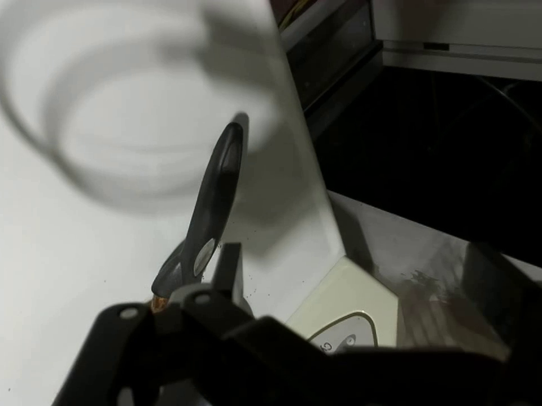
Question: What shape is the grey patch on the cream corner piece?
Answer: It looks like a rounded oval, partly hidden by the gripper.

Question: How much distance separates the camera from the smooth dark handle near <217, 197> in cm? No need to be exact.
Answer: 29 cm

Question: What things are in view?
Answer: A dark-handled utensil, a white surface with a raised edge, a glossy black panel, a cream corner piece with a grey oval, and parts of a black gripper.

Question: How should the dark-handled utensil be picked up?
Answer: Grip it gently but firmly around the dark handle, keeping clear of its other end in case it is sharp.

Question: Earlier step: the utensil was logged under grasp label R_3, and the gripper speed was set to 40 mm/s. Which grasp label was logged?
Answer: The grasp label logged was R_3.

